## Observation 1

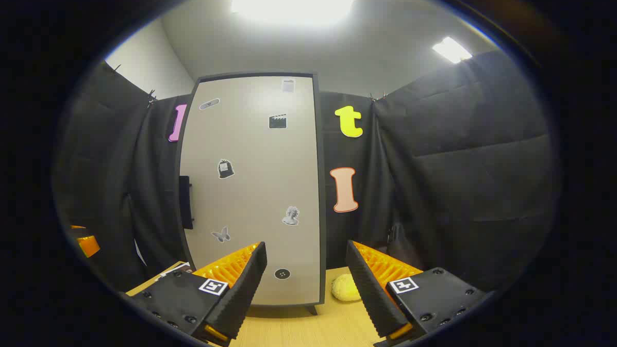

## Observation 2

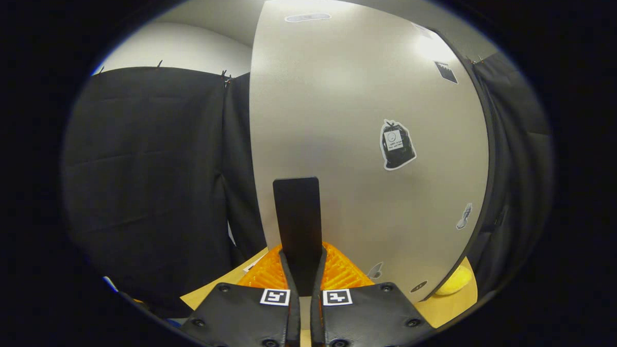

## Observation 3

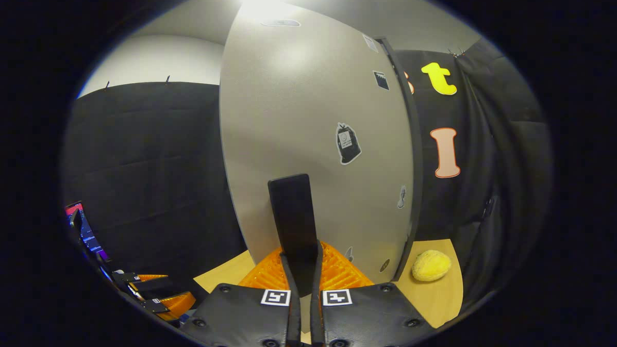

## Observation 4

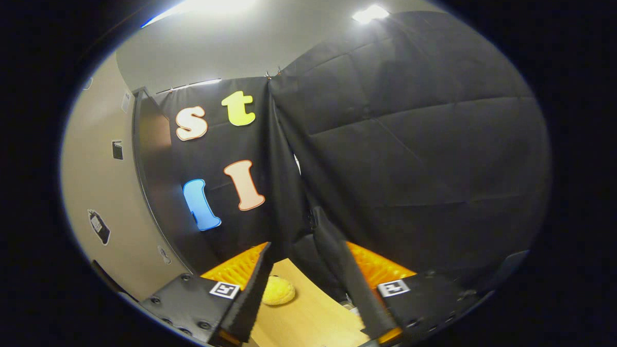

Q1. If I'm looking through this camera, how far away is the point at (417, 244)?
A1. Approx. 473 mm

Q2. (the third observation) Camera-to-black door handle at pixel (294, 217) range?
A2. Approx. 119 mm

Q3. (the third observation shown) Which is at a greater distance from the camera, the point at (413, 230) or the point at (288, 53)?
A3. The point at (413, 230)

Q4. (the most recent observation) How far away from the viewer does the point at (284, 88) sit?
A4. Approx. 848 mm

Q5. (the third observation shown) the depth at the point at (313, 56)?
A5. Approx. 148 mm

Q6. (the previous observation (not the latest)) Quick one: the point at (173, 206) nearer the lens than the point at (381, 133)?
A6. No

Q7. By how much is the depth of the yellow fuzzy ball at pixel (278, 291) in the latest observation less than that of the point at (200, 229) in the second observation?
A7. 186 mm

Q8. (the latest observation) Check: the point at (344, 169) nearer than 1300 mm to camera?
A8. Yes

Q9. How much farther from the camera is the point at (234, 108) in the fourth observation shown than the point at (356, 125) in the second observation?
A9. 705 mm

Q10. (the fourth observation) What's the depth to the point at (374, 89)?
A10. Approx. 502 mm

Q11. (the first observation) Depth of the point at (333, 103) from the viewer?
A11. Approx. 1268 mm

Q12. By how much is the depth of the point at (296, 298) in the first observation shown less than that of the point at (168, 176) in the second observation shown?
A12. 184 mm

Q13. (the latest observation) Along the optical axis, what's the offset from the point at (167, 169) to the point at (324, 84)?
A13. Approx. 273 mm

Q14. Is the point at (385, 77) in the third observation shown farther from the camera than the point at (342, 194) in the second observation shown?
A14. Yes

